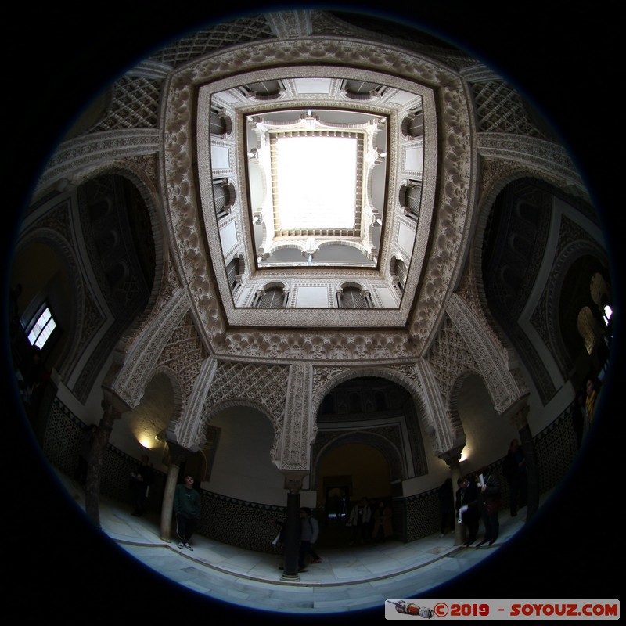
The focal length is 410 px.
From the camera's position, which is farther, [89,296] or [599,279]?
[89,296]

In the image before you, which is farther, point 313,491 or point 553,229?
point 313,491

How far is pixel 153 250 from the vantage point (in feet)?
19.2

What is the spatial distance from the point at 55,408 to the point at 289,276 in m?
5.00

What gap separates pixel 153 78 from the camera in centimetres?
398

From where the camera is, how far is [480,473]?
15.4ft

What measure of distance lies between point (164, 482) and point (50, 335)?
9.74 ft

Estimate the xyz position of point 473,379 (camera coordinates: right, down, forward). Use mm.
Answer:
(2366, 989, 6020)

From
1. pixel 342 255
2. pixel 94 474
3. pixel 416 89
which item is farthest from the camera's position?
pixel 342 255

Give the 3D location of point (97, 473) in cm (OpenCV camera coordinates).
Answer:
(-204, 152, 385)

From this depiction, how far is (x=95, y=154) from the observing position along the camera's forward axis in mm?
3738

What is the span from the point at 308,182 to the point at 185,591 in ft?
29.1

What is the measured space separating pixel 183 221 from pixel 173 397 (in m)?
2.69

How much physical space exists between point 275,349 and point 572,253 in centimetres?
392

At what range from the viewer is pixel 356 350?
20.1 ft

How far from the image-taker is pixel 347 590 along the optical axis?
3.31 m

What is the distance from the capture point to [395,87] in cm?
464

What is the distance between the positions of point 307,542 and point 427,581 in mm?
2484

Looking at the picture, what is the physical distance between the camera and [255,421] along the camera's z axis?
22.6 ft

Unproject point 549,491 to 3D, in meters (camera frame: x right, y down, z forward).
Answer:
(1.68, 1.27, 2.89)

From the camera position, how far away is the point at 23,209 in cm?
227

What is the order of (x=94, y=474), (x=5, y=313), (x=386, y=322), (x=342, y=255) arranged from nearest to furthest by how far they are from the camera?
(x=5, y=313)
(x=94, y=474)
(x=386, y=322)
(x=342, y=255)

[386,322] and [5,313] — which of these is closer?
[5,313]
